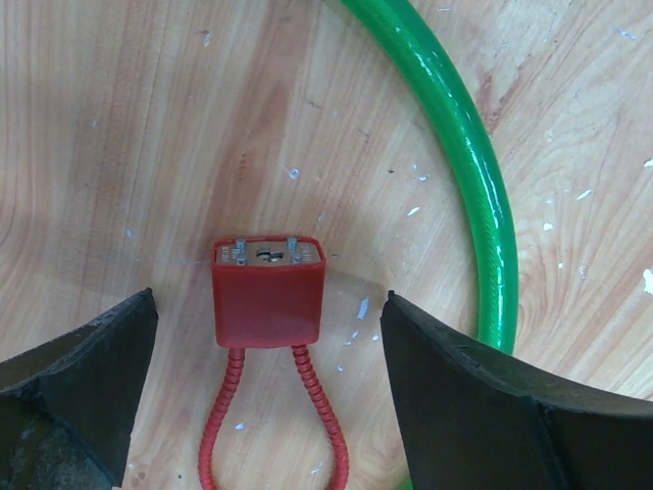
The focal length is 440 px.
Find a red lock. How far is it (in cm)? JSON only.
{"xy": [269, 267], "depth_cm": 12.8}
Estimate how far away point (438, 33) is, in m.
0.121
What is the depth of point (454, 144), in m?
0.124
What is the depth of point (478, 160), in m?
0.125
